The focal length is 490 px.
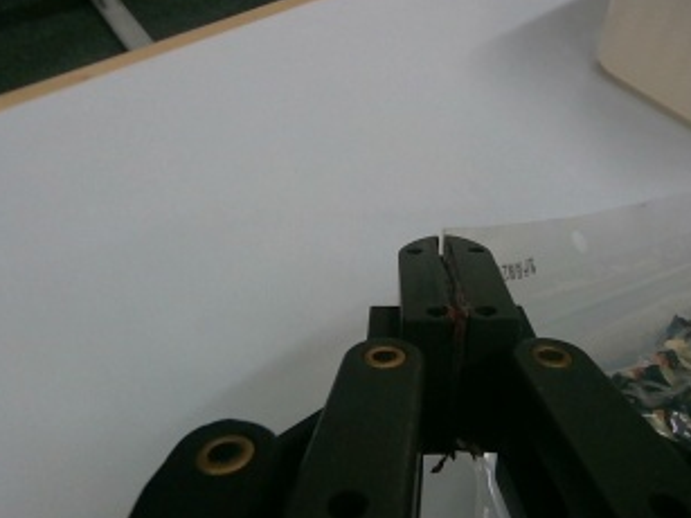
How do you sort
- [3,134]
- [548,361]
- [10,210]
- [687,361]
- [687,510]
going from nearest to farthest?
[687,510] < [548,361] < [687,361] < [10,210] < [3,134]

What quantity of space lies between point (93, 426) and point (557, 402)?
162 millimetres

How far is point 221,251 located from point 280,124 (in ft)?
0.274

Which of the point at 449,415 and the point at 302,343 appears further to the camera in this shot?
the point at 302,343

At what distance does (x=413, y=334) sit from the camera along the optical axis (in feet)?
0.259

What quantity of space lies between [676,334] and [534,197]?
86 mm

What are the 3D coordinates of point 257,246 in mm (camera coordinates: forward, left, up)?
(215, 37, 5)

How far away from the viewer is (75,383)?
0.181m

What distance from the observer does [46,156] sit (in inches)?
9.71

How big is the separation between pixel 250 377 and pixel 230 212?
80 mm

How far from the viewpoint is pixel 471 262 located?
0.313ft

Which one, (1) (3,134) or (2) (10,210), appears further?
(1) (3,134)

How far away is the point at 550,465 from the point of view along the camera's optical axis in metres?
0.058

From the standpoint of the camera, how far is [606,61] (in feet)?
0.900

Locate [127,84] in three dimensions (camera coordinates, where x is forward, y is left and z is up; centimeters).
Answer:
(27.8, 11.8, 9.5)

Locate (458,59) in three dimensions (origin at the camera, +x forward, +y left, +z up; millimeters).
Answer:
(293, -69, 122)

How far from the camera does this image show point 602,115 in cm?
26.2

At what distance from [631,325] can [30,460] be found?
223 mm

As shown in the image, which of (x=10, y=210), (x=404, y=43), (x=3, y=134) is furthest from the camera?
(x=404, y=43)

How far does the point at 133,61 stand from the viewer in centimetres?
29.7

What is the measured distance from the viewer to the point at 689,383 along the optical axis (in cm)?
17.0

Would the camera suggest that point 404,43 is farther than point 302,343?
Yes

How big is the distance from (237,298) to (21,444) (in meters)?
0.084
